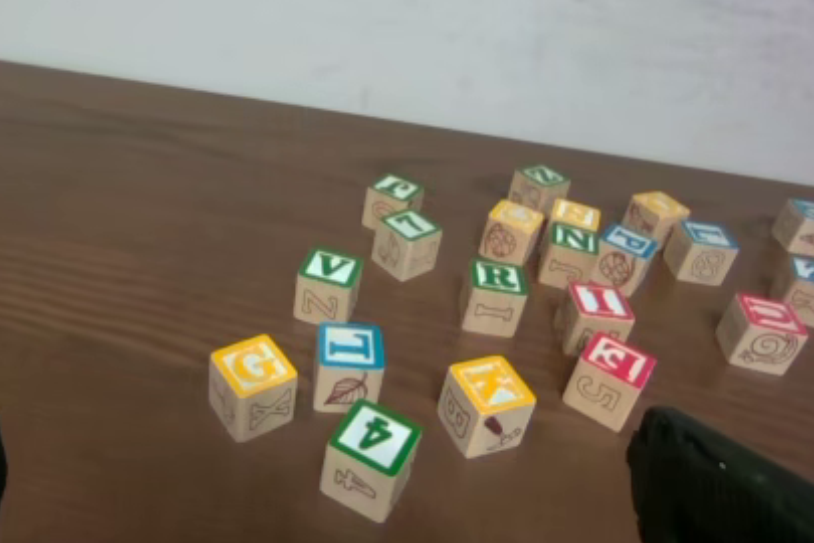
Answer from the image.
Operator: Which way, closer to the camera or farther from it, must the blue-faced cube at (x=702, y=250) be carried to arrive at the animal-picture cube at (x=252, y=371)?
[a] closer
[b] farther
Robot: [a]
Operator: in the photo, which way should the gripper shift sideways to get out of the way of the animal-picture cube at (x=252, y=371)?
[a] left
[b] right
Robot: [b]
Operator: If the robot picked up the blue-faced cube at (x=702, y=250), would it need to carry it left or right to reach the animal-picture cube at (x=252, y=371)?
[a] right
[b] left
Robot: [b]
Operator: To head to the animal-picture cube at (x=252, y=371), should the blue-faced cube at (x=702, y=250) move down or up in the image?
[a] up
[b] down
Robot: [b]
